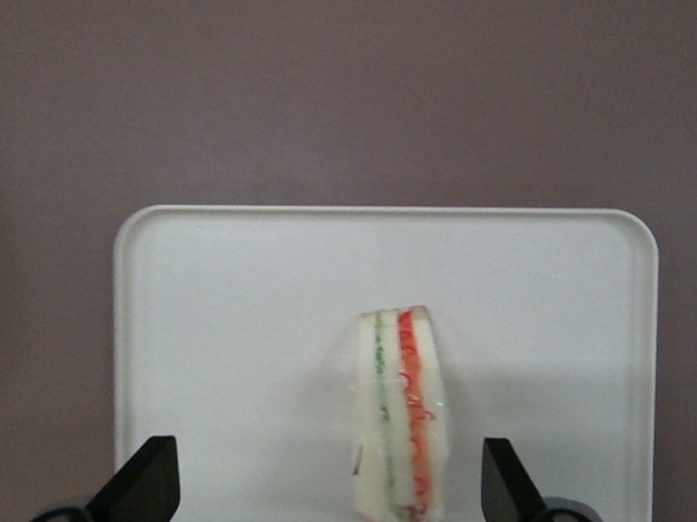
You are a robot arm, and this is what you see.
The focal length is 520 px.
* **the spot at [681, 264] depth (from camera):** 14.0 in
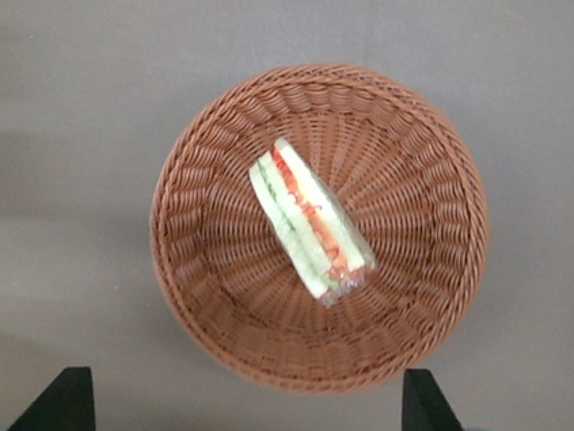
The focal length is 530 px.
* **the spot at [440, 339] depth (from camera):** 18.5 in
